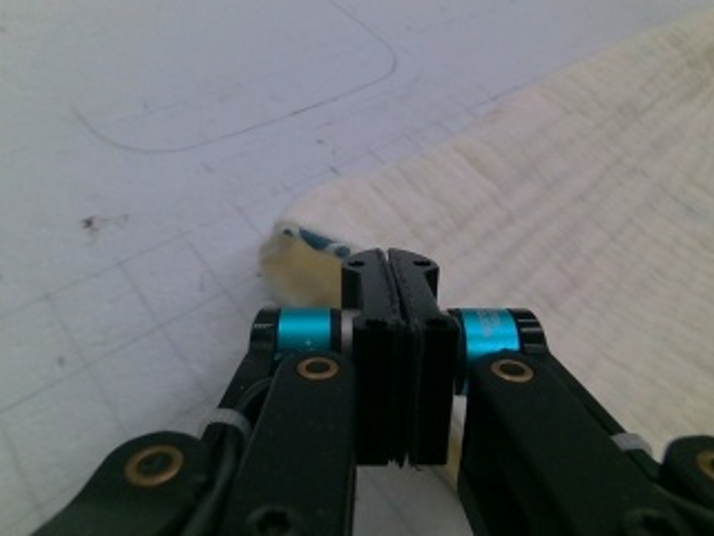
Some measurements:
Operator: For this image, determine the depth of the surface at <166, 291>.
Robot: The depth is 132 mm.
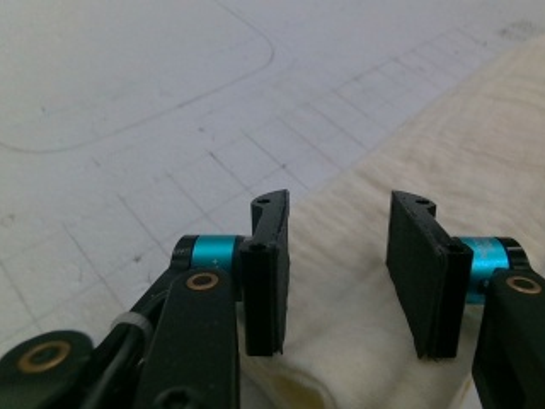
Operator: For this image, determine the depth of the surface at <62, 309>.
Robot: The depth is 115 mm.
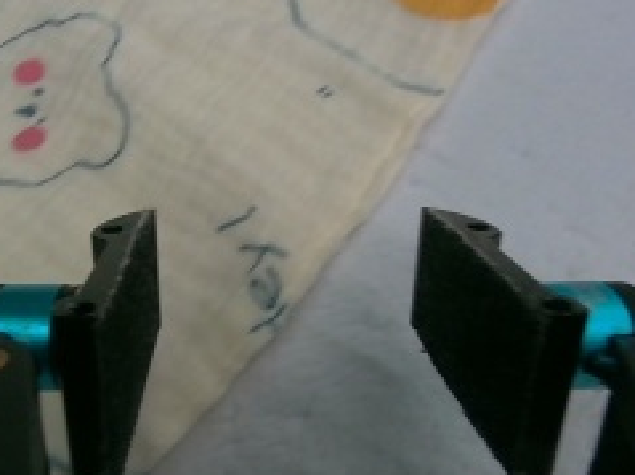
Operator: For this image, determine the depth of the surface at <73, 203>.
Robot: The depth is 128 mm.
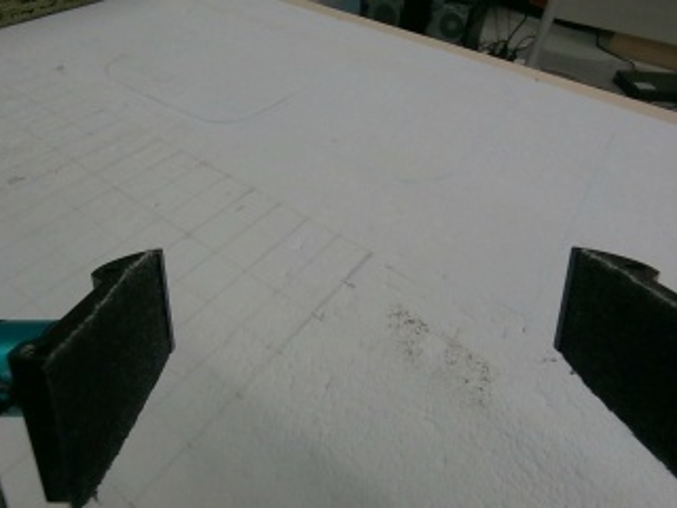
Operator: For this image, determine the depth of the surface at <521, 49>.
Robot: The depth is 1985 mm.
